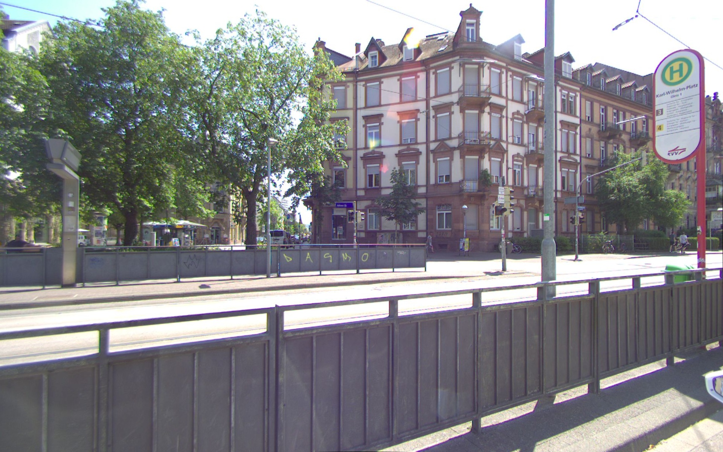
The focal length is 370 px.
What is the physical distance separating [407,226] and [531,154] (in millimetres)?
12345

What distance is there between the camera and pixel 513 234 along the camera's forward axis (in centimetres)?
3239

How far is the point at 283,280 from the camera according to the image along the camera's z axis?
10058 mm

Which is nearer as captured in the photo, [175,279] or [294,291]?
[294,291]

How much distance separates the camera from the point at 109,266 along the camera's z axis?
9563 mm

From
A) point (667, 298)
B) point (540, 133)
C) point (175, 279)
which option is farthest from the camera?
point (175, 279)

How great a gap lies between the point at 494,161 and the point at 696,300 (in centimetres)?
2843

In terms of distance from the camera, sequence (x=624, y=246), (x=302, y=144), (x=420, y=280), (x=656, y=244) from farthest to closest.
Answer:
(x=656, y=244) > (x=624, y=246) > (x=302, y=144) > (x=420, y=280)

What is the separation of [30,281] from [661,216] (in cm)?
4168

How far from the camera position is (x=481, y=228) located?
30216mm

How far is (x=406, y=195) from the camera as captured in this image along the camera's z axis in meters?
28.8

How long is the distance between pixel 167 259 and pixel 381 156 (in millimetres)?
25247

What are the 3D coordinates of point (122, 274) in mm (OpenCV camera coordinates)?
(-6306, 1146, 9677)

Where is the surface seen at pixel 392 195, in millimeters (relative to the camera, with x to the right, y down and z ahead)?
(2136, -2372, 27834)

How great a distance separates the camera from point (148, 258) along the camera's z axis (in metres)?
9.99

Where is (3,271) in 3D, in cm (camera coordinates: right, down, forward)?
(-832, 95, 855)

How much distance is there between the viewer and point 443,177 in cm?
3132

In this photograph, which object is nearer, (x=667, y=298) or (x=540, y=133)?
(x=540, y=133)

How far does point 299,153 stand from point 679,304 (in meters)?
17.0

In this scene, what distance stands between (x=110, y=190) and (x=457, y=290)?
19.4 metres

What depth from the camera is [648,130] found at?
500 centimetres

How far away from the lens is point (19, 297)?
734cm

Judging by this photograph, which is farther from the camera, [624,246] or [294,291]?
[624,246]
